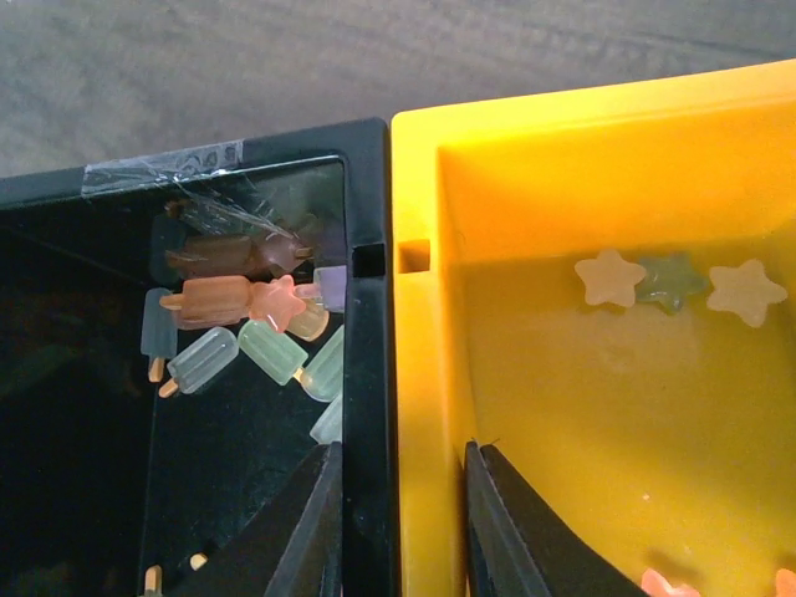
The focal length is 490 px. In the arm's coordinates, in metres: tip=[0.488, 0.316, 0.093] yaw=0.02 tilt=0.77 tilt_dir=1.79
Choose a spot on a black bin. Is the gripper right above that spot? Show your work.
Black bin: pixel (122, 479)
Spot straight below the gripper: (403, 473)
Error right in the image ≈ -0.106 m
Error up in the image ≈ -0.005 m
Image right, in the arm's axes = (cos(yaw), sin(yaw)) = (cos(0.02), sin(0.02)) = (1.000, 0.020)
Image up, in the arm's axes = (-sin(yaw), cos(yaw)) = (-0.020, 1.000)
Move = error right × image right + error up × image up = -0.106 × (1.000, 0.020) + (-0.005) × (-0.020, 1.000) = (-0.106, -0.007) m
Target = tip + move = (0.488, 0.316) + (-0.106, -0.007) = (0.382, 0.309) m
Distance to move = √((-0.106)² + (-0.007)²) = 0.106 m
Lined up (within 0.02 m)? 0.106 ≥ 0.02, so no
